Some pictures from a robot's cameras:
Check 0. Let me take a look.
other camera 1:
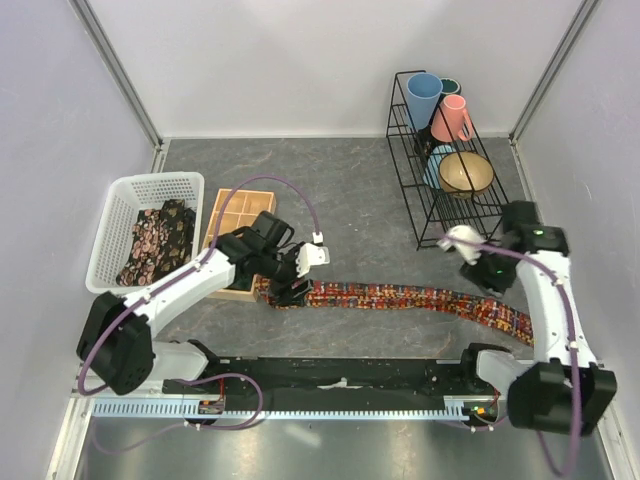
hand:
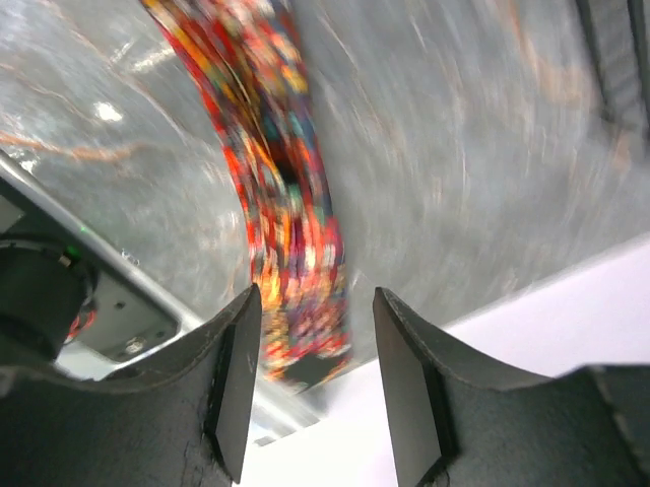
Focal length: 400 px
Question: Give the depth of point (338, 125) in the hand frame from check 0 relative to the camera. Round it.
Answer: About 9 inches

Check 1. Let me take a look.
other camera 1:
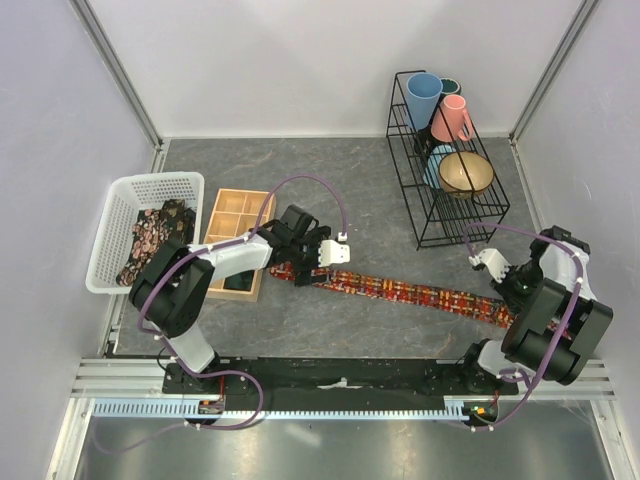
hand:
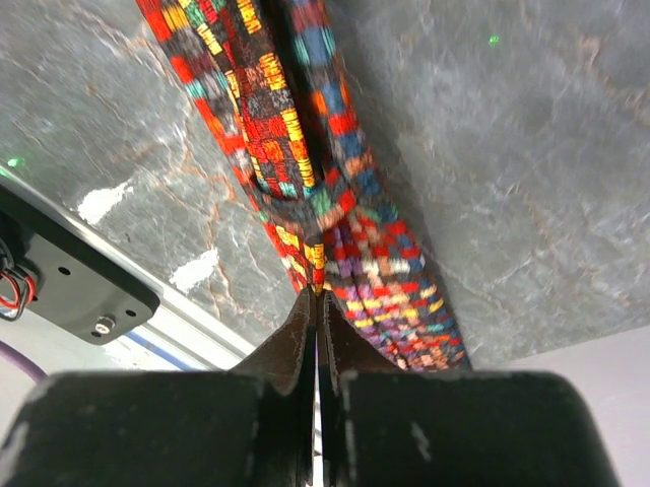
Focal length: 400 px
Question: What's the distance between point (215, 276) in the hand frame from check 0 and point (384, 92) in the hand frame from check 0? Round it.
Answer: About 7 inches

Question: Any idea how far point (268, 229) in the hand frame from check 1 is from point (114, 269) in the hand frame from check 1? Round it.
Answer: About 4 inches

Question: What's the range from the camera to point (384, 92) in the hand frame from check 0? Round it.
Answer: About 9 inches

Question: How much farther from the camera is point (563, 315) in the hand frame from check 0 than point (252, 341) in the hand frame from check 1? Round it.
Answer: 5 inches

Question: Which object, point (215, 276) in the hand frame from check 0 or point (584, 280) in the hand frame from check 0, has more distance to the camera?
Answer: Point (584, 280) in the hand frame from check 0

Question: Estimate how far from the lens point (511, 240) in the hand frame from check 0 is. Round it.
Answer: About 12 inches

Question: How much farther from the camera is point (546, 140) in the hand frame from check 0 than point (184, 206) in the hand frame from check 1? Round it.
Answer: 3 inches

